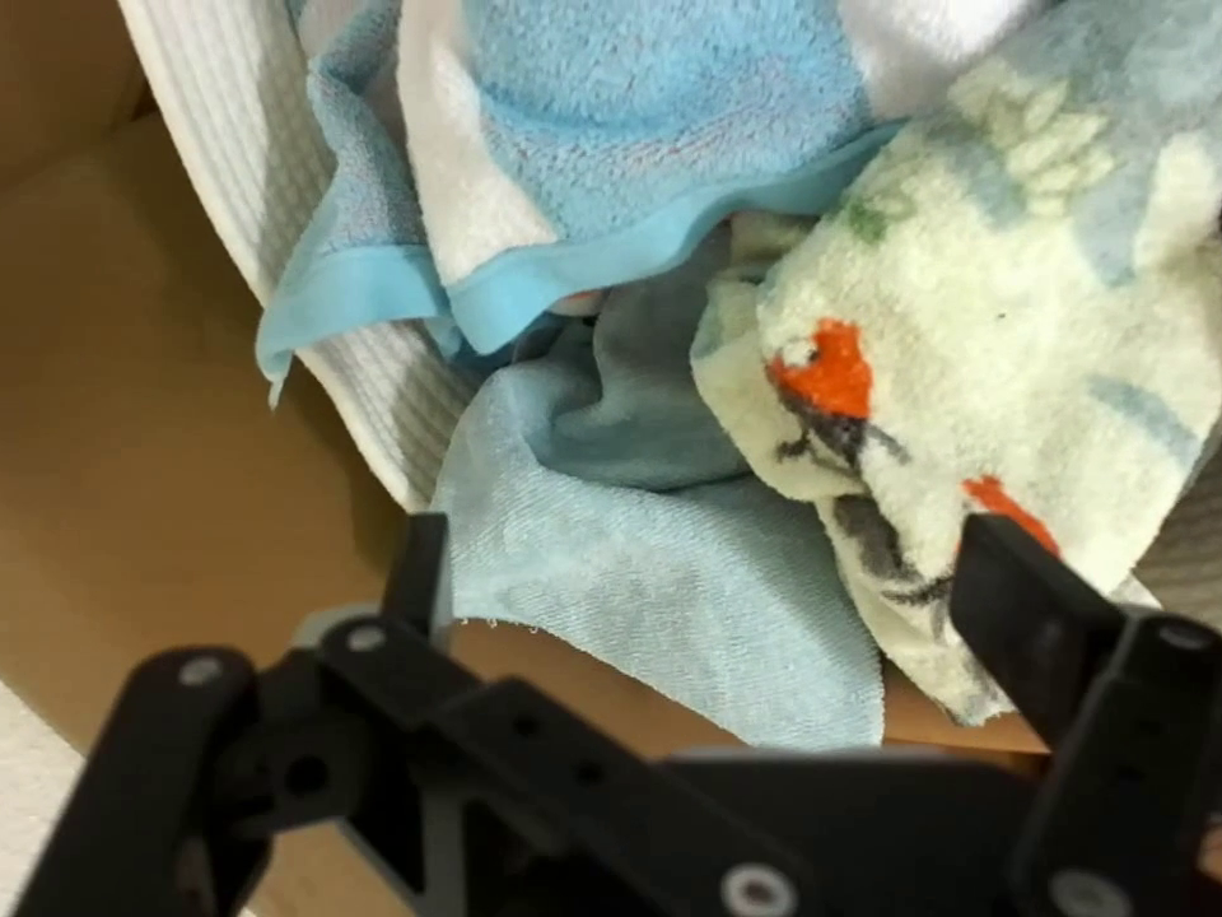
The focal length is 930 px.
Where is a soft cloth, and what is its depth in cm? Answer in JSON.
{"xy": [971, 361], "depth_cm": 22.5}
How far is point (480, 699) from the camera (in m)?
0.097
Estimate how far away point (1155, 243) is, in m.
0.221
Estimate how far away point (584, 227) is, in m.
0.264
